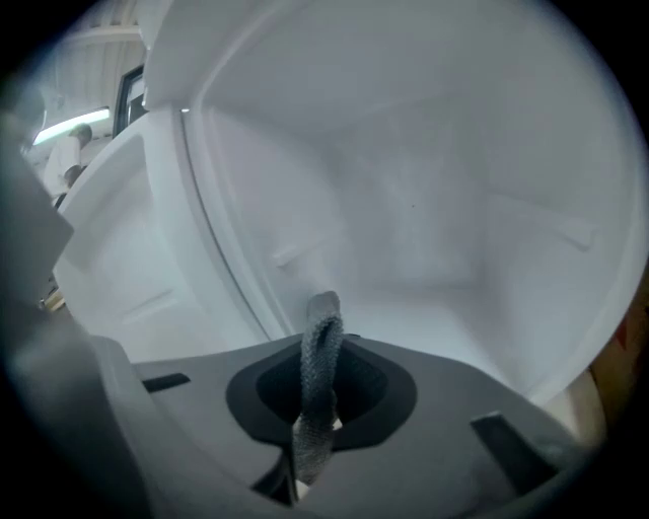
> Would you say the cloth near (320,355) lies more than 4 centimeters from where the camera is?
yes
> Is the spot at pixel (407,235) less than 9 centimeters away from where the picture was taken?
no
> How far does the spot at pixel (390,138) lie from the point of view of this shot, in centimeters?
14
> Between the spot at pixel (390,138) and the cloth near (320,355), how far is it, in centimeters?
22
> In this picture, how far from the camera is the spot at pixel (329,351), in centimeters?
9
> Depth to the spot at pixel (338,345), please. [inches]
3
